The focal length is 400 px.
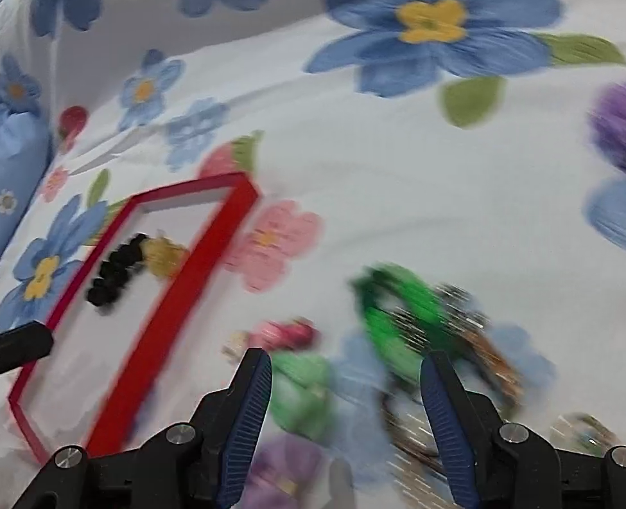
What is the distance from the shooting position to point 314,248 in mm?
261

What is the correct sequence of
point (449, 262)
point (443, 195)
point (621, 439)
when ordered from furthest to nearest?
point (443, 195), point (449, 262), point (621, 439)

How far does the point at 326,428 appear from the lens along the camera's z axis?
0.593 ft

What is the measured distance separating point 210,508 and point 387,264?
0.548ft

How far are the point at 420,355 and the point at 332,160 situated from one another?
18.7cm

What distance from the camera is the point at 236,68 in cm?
46.9

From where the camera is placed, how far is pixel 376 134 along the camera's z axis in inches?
11.71

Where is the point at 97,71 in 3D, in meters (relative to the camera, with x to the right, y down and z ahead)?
(-0.378, -0.313, 0.556)

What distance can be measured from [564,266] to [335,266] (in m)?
0.13

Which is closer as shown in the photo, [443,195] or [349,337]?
[349,337]

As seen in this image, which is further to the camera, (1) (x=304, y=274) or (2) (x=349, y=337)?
(1) (x=304, y=274)

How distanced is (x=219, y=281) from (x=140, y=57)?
0.46 metres

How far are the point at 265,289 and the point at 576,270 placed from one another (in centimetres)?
18.9

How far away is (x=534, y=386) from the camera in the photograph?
0.481ft

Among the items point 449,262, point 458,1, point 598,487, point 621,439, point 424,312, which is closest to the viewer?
point 598,487

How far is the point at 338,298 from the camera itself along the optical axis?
0.746 feet

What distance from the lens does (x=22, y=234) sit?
1.936 ft

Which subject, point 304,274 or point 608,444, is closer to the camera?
point 608,444

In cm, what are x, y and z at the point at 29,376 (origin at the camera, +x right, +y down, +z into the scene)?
(-30.9, 12.9, 33.2)

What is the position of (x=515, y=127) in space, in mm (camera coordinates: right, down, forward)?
(140, -90, 241)

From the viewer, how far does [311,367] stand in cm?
19.6

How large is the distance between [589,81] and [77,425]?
50.2 centimetres

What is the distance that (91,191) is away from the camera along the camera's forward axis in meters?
0.54
